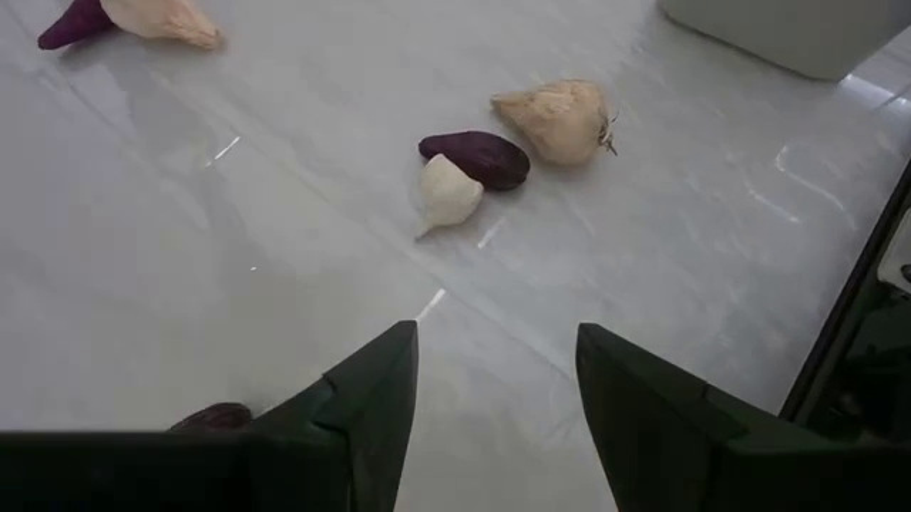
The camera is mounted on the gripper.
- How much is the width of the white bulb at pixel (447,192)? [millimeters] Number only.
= 29
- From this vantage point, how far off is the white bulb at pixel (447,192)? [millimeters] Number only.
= 227
